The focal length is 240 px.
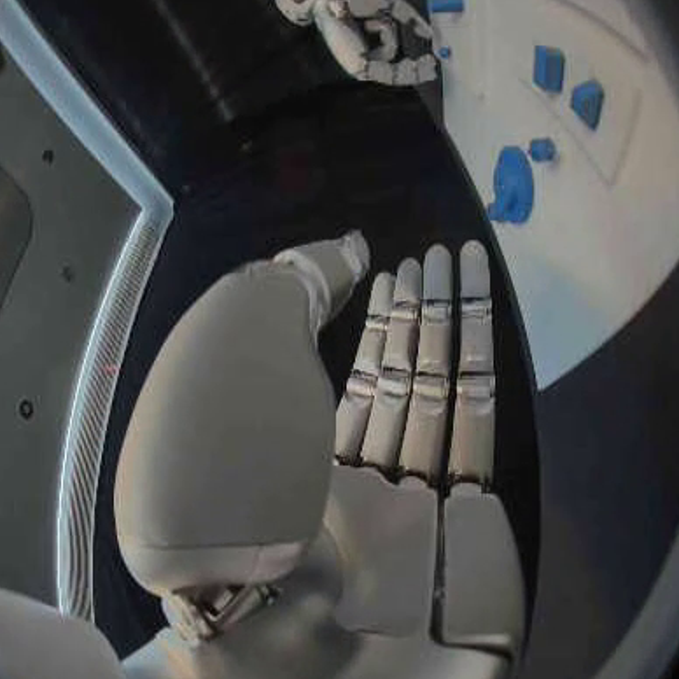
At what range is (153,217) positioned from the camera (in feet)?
4.274

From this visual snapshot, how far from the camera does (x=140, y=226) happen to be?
1.222m

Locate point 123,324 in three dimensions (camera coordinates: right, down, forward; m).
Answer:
(-1.412, -0.063, 1.134)

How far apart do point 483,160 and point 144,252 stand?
187.8 centimetres

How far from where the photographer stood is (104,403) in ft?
3.280

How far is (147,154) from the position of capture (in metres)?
1.256

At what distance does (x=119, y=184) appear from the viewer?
3.419 feet

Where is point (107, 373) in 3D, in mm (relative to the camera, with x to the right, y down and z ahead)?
(-1463, 199, 1034)

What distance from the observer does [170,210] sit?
1.431m

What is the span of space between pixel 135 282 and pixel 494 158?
6.085ft

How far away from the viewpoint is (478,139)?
0.746ft

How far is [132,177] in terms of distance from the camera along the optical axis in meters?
1.127

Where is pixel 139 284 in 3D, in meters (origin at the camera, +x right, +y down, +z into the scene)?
(-1.363, -0.294, 1.224)

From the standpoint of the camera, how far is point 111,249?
1046 millimetres
